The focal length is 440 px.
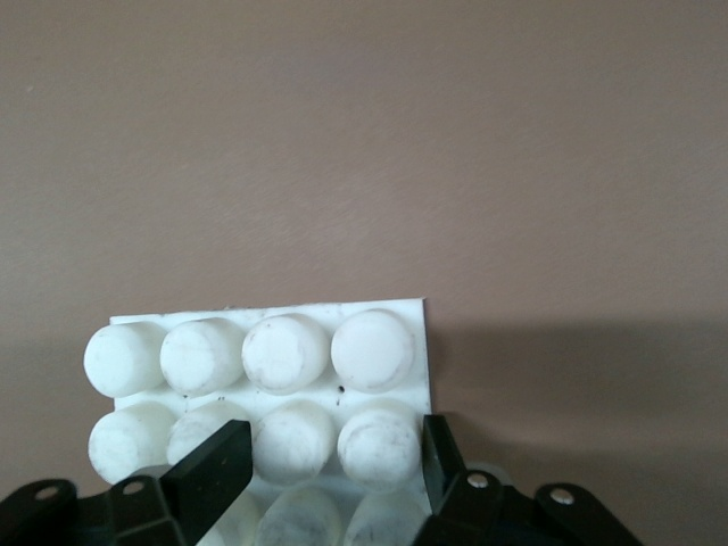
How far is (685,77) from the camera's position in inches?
5.78

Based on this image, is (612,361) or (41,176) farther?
(41,176)

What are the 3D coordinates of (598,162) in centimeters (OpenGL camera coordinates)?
(8.0, 3.9, -15.1)

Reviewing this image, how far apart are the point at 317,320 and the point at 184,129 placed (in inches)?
3.90

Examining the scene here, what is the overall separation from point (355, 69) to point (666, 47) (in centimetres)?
10.8

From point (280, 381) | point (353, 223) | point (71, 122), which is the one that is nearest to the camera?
point (280, 381)

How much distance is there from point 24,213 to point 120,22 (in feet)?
0.309

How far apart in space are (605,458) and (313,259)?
12.4 centimetres

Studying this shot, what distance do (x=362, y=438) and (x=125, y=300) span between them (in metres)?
0.117

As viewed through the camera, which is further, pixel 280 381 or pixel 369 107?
pixel 369 107

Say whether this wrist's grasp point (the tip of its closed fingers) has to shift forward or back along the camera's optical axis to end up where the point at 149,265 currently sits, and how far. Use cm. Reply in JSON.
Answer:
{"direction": "forward", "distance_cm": 1.9}

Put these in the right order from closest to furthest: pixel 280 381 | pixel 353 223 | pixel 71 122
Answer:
pixel 280 381
pixel 353 223
pixel 71 122

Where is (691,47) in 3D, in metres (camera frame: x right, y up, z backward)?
(0.109, 0.077, -0.147)

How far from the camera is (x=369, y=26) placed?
0.552 feet

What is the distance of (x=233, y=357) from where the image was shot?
15.5 centimetres

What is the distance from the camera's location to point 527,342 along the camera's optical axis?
0.154 meters

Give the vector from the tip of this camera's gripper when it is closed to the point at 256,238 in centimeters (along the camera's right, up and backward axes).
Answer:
(-3.3, 7.4, -1.0)

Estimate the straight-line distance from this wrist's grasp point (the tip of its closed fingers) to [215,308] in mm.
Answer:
69

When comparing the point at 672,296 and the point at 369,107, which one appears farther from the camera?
the point at 369,107

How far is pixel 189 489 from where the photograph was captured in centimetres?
11.0

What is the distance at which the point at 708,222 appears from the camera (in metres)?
0.144

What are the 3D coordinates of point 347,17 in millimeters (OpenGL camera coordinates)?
(-8, 100, -170)

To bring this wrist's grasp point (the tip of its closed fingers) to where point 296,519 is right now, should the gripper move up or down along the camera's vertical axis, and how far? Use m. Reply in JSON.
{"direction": "down", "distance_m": 0.021}

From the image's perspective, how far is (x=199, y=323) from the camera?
15.4 cm

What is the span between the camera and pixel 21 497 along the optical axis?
0.100 metres

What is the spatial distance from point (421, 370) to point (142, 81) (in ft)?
0.544

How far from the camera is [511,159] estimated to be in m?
0.157
